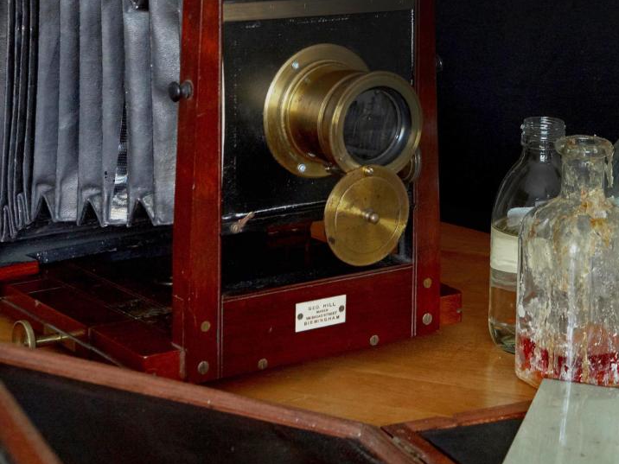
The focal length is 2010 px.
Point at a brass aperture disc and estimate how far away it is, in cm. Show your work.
Location: (366, 215)
Edge pixels: (349, 263), (382, 167)
Apparent span = sqrt((382 - 349)**2 + (263 - 167)**2) = 102 px
Actual span ~ 6.0 cm
Depth = focal length * actual span / apparent span = 2010 * 6.0 / 102 = 118.2 cm
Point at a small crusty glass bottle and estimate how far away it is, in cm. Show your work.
Location: (580, 279)
Edge pixels: (578, 379), (583, 136)
Apparent span = sqrt((583 - 578)**2 + (379 - 136)**2) = 243 px
Actual span ~ 14.1 cm
Depth = focal length * actual span / apparent span = 2010 * 14.1 / 243 = 116.6 cm
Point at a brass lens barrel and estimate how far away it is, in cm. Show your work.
Location: (340, 115)
Edge pixels: (265, 101), (421, 127)
Apparent span = sqrt((421 - 265)**2 + (127 - 101)**2) = 158 px
Actual span ~ 9.1 cm
Depth = focal length * actual span / apparent span = 2010 * 9.1 / 158 = 115.8 cm
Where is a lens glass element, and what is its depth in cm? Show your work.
Location: (377, 126)
Edge pixels: (365, 163), (389, 88)
Apparent span = sqrt((389 - 365)**2 + (163 - 88)**2) = 79 px
Actual span ~ 4.6 cm
Depth = focal length * actual span / apparent span = 2010 * 4.6 / 79 = 117.0 cm
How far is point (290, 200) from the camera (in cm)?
118.8
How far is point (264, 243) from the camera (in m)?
1.252
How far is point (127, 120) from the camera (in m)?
1.274
